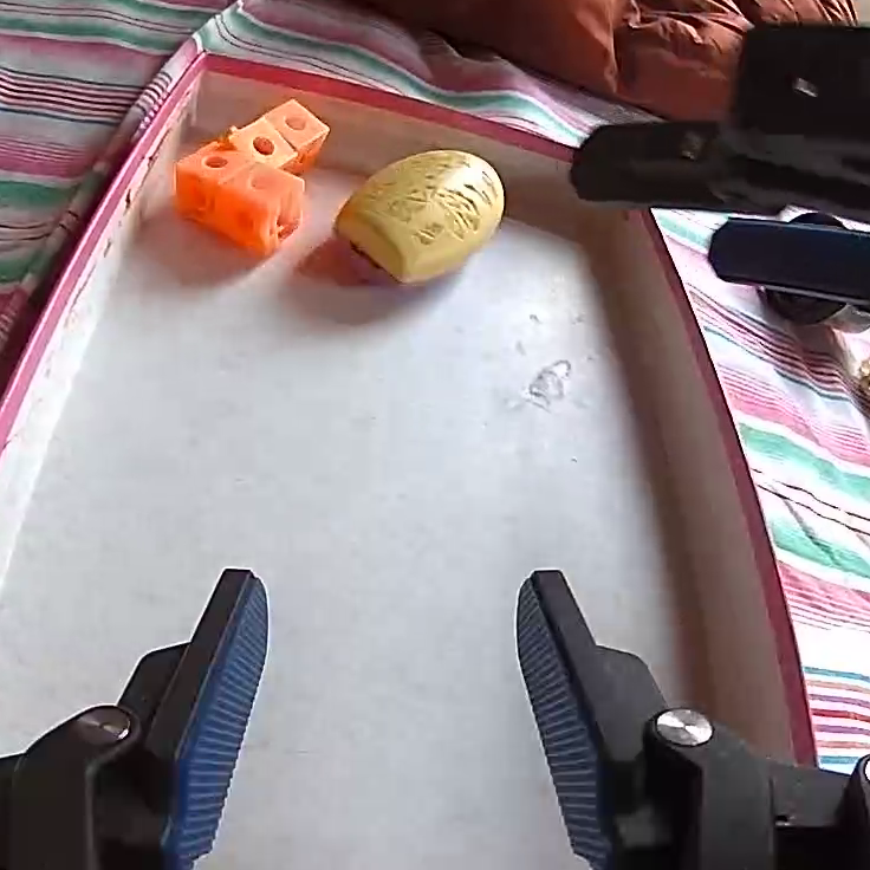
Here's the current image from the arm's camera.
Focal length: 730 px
Would a 0.9 in slot accommodate the yellow oval toy at (429, 209) widthwise? (yes/no)
Answer: no
Let me check the distance from the pink-rimmed white tray at (390, 455) to the brown quilt at (640, 18).
Answer: 15.6 in
Please compare the yellow oval toy at (429, 209) and the brown quilt at (640, 18) and say which is nearer to the camera.
Answer: The yellow oval toy is closer to the camera.
